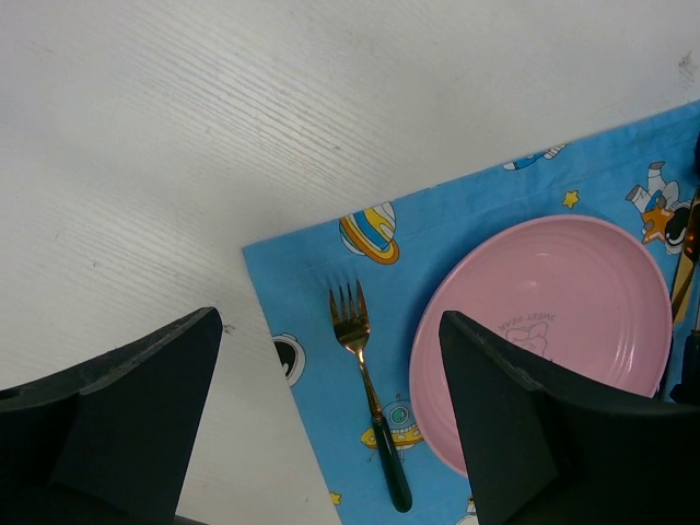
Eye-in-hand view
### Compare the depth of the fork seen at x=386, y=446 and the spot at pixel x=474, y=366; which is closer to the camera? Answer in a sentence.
It looks like the spot at pixel x=474, y=366 is nearer.

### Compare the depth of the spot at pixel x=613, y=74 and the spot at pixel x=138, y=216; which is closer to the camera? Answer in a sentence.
It looks like the spot at pixel x=138, y=216 is nearer.

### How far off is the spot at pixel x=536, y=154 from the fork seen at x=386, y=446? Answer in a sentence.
It's about 8.8 inches.

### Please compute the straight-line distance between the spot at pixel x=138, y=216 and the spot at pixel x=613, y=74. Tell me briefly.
~12.4 inches

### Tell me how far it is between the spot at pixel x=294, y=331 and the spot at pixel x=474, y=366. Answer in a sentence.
That's roughly 7.0 inches.

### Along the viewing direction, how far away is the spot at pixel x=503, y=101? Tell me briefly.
Roughly 10.7 inches.

